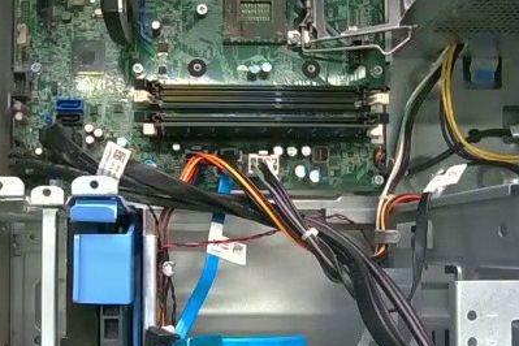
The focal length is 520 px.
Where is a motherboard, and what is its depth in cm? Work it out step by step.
Location: (177, 37)
Edge pixels: (15, 42), (384, 55)
Span in pixels = sqrt((384 - 15)**2 + (55 - 42)**2) = 369 px
Physical span ~ 24.0 cm
Distance = focal length * physical span / span in pixels = 520 * 24.0 / 369 = 33.8 cm
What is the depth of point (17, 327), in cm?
34.5
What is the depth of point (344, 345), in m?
0.351
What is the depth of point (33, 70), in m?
0.335
